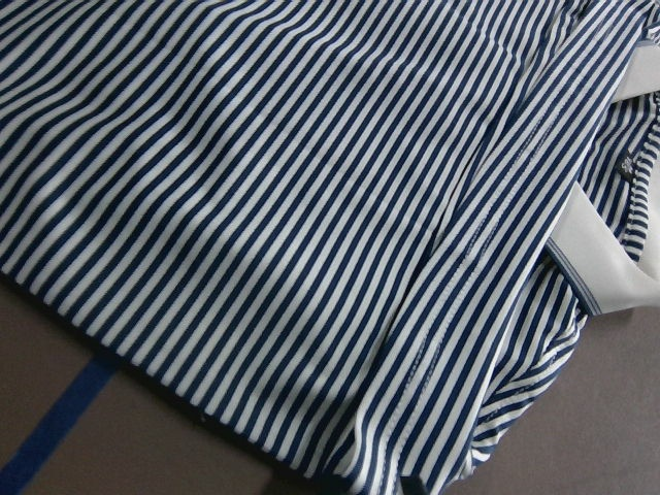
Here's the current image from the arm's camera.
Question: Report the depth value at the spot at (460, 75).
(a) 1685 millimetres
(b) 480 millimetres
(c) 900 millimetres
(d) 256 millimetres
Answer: (d)

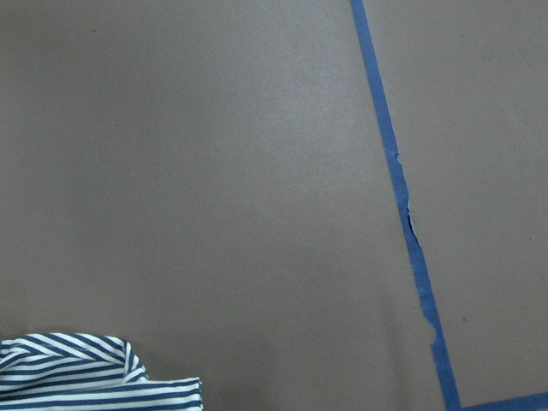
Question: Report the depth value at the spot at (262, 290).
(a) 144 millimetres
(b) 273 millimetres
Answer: (b)

